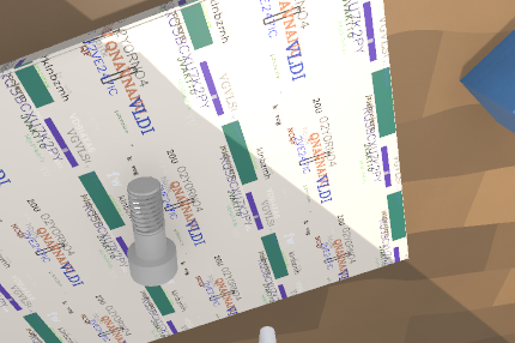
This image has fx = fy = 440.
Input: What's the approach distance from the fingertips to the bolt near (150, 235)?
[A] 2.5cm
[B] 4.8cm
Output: B
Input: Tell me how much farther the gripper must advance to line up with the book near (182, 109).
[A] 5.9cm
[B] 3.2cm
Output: A
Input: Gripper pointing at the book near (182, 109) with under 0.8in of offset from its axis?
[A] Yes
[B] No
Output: B
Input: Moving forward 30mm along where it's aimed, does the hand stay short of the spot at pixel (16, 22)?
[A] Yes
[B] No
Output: A
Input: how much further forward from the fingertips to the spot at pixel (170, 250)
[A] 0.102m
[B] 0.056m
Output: B
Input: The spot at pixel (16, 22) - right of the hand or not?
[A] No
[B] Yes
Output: A
